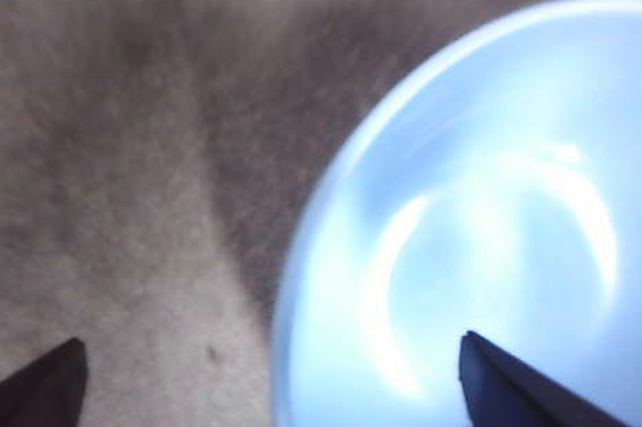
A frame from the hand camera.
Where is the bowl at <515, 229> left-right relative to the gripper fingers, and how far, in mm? 62 mm to the right
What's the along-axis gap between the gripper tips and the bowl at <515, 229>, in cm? about 4.7 cm
